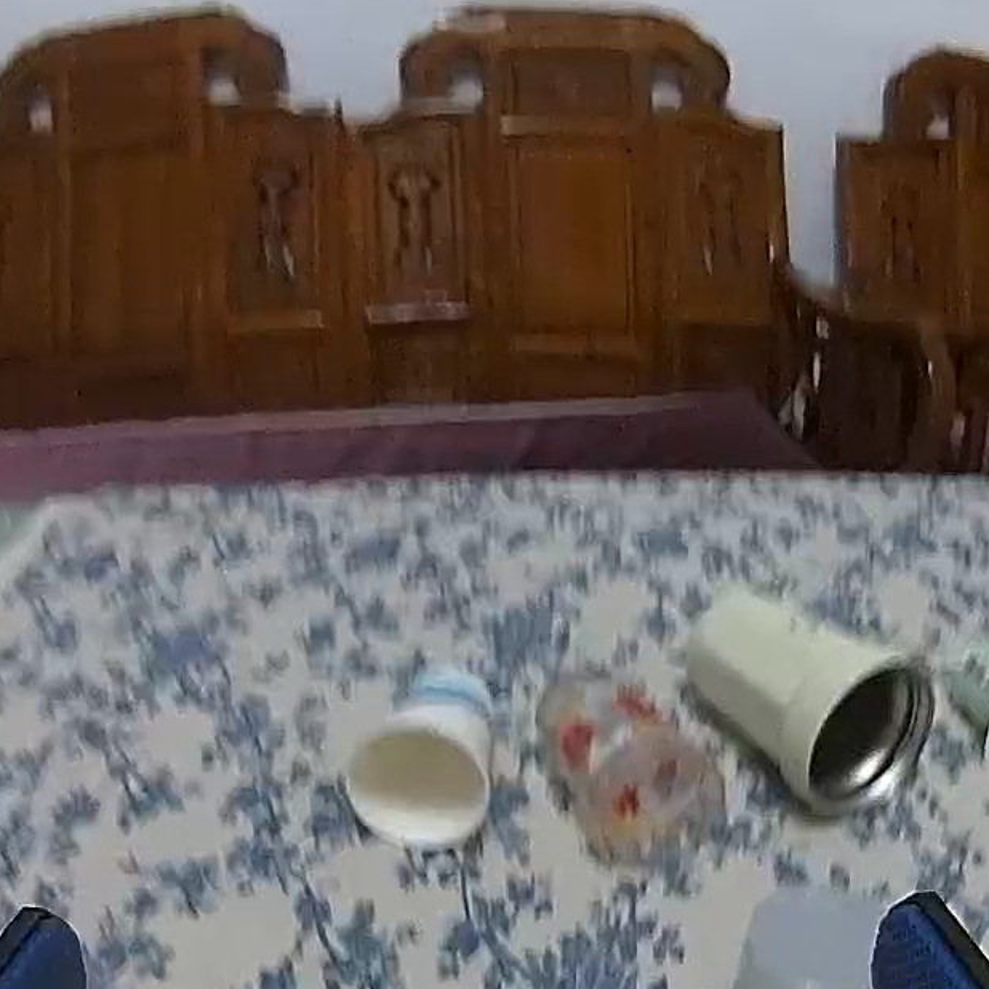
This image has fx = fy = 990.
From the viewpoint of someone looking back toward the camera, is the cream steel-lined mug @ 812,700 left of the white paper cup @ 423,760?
yes
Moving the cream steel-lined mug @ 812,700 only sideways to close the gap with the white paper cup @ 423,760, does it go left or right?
left
